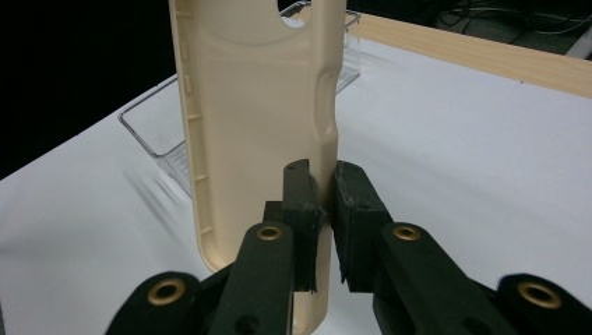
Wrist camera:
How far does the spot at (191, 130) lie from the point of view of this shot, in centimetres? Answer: around 13 cm
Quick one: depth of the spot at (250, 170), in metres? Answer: around 0.12 m
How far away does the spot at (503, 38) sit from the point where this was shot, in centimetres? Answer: around 134 cm
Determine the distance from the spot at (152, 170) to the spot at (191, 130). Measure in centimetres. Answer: around 23 cm
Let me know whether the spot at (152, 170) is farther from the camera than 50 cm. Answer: no
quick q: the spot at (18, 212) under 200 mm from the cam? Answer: no
